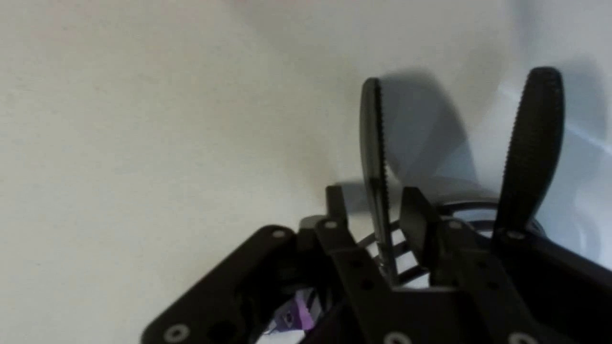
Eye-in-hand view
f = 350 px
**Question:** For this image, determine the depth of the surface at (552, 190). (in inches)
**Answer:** 8 in

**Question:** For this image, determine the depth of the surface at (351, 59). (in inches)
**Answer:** 5 in

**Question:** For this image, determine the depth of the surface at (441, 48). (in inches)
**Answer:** 6 in

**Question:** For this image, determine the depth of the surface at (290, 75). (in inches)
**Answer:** 5 in

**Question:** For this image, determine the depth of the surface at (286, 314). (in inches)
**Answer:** 8 in

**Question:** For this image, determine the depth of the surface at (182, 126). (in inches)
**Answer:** 6 in

